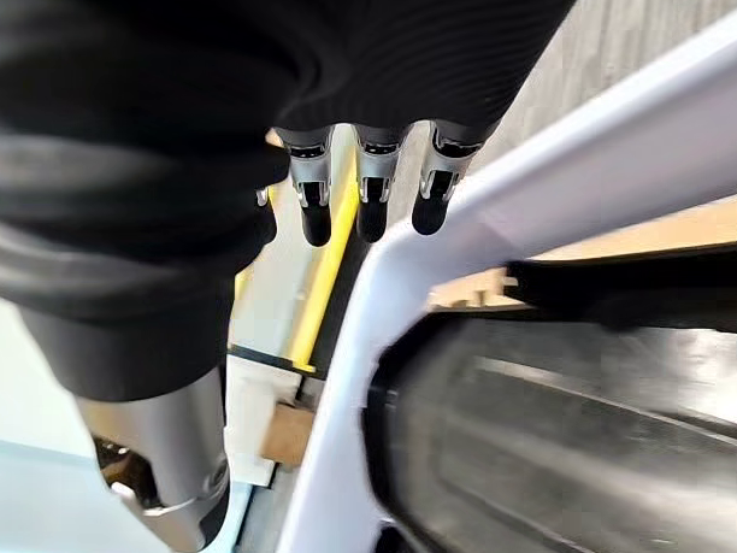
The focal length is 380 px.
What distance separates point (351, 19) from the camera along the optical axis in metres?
0.057

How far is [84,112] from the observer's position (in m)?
0.042

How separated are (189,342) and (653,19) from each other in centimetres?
75.5

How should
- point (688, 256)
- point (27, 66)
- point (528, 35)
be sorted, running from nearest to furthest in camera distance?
point (27, 66)
point (528, 35)
point (688, 256)

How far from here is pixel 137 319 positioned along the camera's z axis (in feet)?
0.173

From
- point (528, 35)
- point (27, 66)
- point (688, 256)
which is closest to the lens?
point (27, 66)

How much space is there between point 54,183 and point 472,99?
7.6 cm

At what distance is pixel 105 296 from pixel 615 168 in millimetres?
201

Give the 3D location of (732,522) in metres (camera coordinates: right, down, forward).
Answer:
(0.118, 0.079, 0.121)

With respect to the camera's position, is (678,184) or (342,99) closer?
(342,99)

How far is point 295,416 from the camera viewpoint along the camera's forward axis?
3.499ft

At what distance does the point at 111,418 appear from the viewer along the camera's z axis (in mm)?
60

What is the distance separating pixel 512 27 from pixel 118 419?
91 millimetres

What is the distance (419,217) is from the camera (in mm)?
171

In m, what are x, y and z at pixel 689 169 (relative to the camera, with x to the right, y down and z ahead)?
(0.137, -0.045, 0.171)

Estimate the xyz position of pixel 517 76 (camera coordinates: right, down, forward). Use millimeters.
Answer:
(30, -40, 81)

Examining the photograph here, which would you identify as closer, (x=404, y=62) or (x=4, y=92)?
(x=4, y=92)

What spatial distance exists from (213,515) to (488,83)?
4.22 inches

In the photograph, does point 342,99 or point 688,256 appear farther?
point 688,256

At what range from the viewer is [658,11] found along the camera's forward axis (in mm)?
560

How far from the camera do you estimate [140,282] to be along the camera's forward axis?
0.050 meters

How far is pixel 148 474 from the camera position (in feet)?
0.220

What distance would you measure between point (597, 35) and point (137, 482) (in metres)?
0.815
